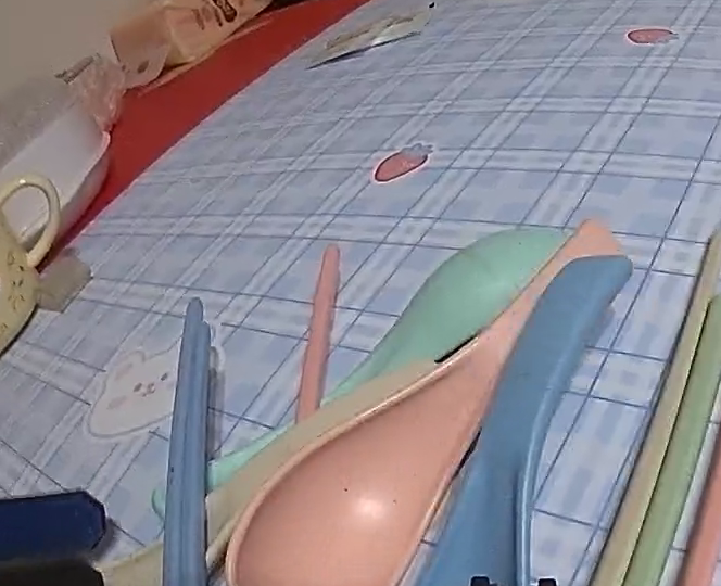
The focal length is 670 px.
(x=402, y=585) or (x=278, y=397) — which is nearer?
(x=402, y=585)

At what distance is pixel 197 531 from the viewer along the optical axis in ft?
0.521

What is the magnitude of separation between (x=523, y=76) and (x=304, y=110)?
0.144 m

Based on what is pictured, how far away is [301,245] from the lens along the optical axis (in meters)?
0.277

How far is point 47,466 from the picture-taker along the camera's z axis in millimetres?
242

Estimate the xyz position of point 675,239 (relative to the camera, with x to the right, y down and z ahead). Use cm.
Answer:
(9.5, -1.9, 19.0)

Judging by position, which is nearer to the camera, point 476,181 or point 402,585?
point 402,585

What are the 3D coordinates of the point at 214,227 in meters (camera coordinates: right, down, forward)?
(-0.074, -0.034, 0.330)

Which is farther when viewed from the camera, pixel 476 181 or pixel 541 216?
pixel 476 181

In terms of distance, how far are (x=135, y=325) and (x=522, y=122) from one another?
0.632 ft

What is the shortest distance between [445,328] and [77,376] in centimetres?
18.5

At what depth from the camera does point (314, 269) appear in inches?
10.13

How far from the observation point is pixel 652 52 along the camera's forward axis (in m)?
0.305

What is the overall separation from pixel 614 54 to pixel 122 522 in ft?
1.004

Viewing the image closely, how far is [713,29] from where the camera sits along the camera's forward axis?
1.005 ft

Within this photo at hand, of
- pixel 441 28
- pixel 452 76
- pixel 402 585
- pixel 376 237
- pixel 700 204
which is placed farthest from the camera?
pixel 441 28

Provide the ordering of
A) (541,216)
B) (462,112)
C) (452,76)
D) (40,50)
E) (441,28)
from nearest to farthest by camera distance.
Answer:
1. (541,216)
2. (462,112)
3. (452,76)
4. (441,28)
5. (40,50)

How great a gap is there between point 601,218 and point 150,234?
24.9cm

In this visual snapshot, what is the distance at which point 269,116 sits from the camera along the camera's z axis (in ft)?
1.414

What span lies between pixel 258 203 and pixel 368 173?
0.059 metres

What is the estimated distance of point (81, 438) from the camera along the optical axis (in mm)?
244

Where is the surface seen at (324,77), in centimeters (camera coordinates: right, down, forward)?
(-3.0, -15.1, 45.2)

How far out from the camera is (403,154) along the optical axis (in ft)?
0.996
